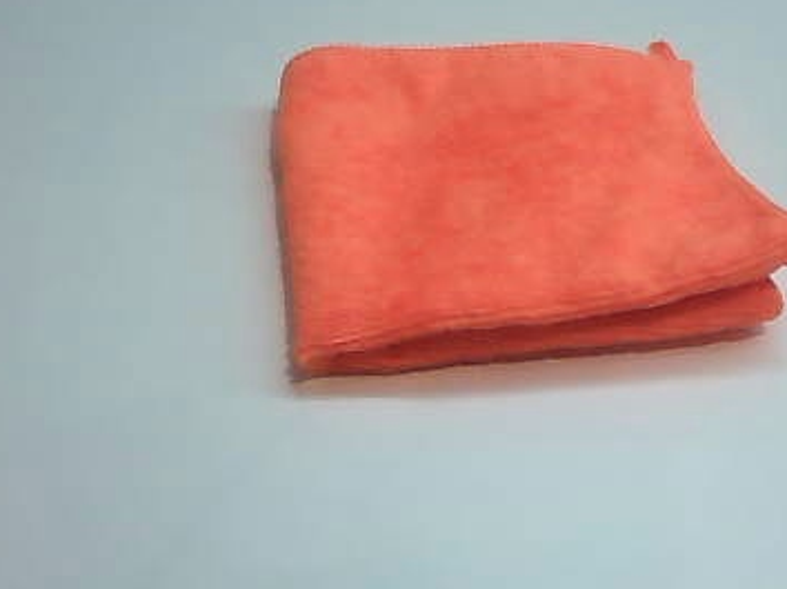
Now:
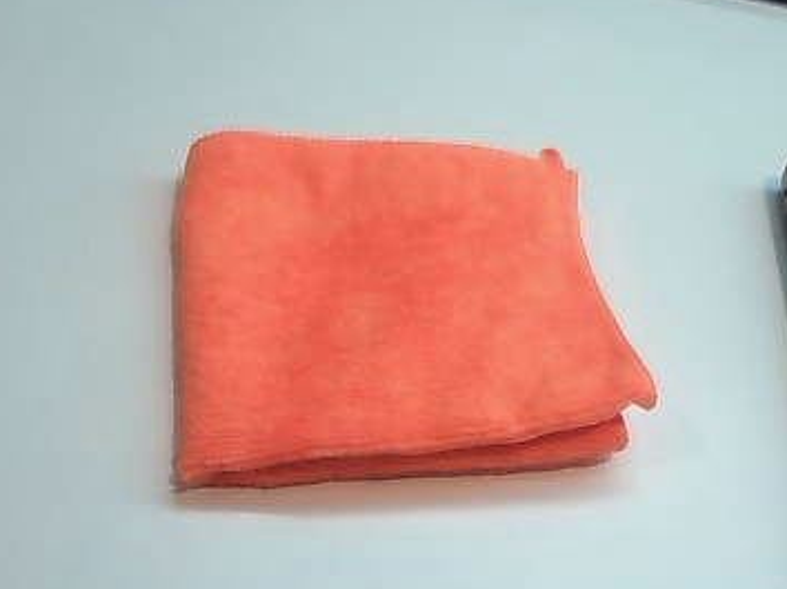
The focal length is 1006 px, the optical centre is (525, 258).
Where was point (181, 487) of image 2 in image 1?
[302, 377]
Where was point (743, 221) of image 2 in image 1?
out of view
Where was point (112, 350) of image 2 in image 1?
[218, 257]
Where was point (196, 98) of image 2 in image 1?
[288, 38]
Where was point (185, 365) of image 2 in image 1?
[293, 258]
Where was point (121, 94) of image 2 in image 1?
[213, 40]
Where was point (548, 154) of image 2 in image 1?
[656, 47]
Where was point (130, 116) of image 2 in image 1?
[223, 58]
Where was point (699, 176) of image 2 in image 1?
out of view
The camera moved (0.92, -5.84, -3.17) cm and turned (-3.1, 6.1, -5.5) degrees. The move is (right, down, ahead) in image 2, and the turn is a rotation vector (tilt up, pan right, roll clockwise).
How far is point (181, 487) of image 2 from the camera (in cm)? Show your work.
In image 1: (302, 377)
Lens distortion: small
Corrected for the turn = (302, 377) rotated by (3.1, -6.1, 5.5) degrees = (180, 297)
Shift in y = 297 - 487 = -190 px
Pixels from centre = 297 - 258 = 39 px
Depth = (focal length * move down - pixels from centre * move ahead) / shift = (1006 * (-5.84) - 39 * (-3.17)) / (-190) = (-5875.04 - (-123.63)) / (-190) = -5751.41 / (-190) = 30.3 cm
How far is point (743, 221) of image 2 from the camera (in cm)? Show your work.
In image 1: out of view, so can't triangulate
Estimated depth ≈ 46.5 cm
